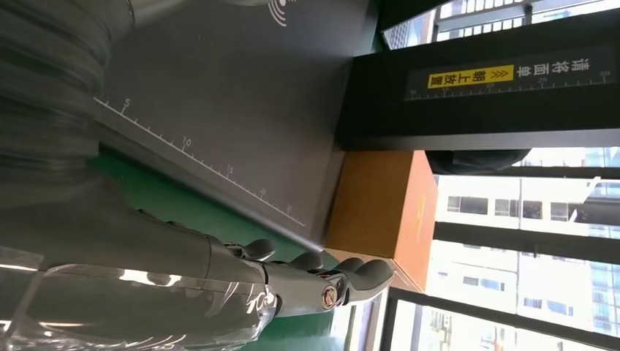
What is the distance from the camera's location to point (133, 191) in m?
0.262
